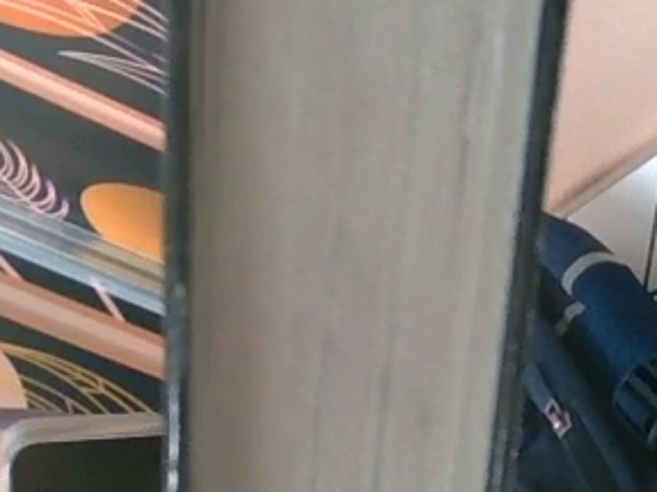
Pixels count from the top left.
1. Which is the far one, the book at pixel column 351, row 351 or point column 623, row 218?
Point column 623, row 218.
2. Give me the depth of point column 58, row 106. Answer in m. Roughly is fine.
Approximately 0.74 m.
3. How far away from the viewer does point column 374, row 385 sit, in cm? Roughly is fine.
Approximately 5 cm.
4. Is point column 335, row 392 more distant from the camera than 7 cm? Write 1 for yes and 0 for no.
0
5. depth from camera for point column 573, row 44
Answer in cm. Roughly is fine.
Approximately 54 cm.
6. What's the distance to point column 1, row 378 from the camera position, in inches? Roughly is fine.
Approximately 35 in.
